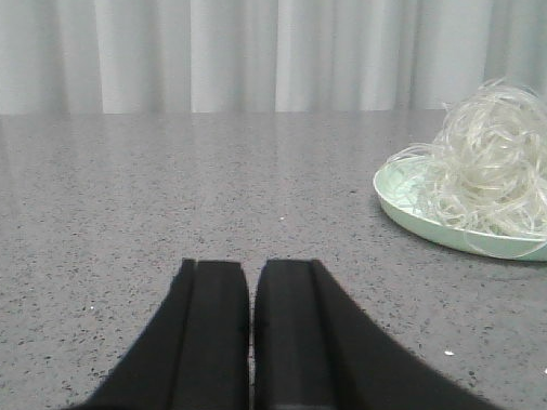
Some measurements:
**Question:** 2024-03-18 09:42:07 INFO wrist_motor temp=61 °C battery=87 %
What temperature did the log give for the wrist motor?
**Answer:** 61 °C

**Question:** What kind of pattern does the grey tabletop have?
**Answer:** Speckled

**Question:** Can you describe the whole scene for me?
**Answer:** A dark two-fingered gripper reaches in from the bottom over a grey surface. Off to the right sits a pale green dish heaped with thin, whitish, noodle-like strands. A pale, vertically ridged backdrop runs along the back.

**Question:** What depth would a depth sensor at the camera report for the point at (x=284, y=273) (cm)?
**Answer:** ~11.2 cm

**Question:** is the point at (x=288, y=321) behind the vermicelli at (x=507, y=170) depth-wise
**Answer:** no

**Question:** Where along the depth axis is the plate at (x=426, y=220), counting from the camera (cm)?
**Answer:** ~36.6 cm

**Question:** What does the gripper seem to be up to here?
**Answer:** It seems to be getting ready to pick up something from the counter, though its jaws aren't holding anything yet.

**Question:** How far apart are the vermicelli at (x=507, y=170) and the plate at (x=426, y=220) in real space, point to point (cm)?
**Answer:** ~6.4 cm

